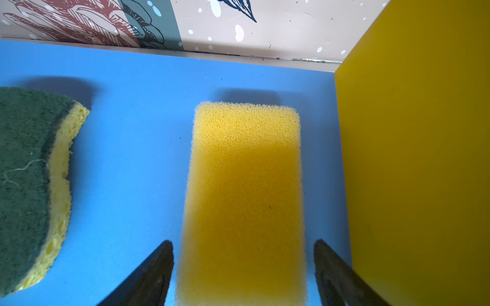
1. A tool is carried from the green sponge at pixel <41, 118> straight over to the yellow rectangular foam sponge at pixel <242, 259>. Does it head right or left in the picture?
right
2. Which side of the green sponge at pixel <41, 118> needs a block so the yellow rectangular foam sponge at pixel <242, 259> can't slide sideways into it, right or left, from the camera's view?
right
